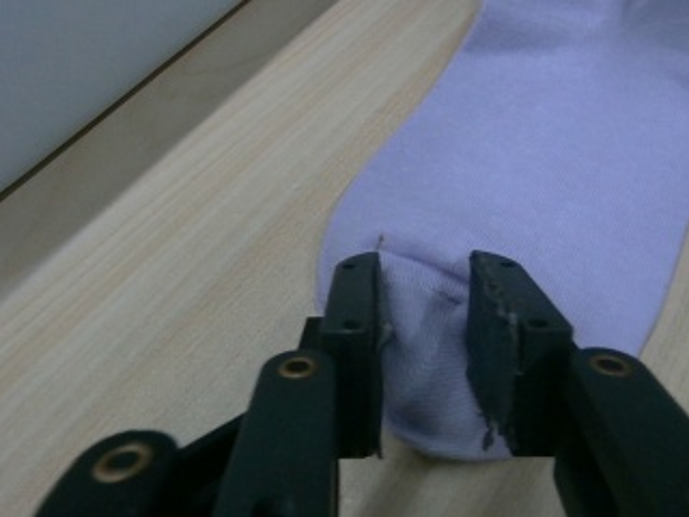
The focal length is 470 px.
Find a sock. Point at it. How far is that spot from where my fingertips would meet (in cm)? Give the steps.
Where the fingertips would meet: at (427, 289), depth ≈ 11.4 cm
Sock: at (541, 166), depth ≈ 12.2 cm
Forward = object depth - fingertip depth = 12.2 - 11.4 = 0.8 cm
Right of the fingertips ≈ 3.1 cm
Down from the fingertips ≈ -3.1 cm
Distance = sqrt(forward^2 + right^2 + down^2) = sqrt(0.8^2 + 3.1^2 + (-3.1)^2) = 4.5 cm
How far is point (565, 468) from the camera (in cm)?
6.9
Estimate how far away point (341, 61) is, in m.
0.162
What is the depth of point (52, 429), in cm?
11.4
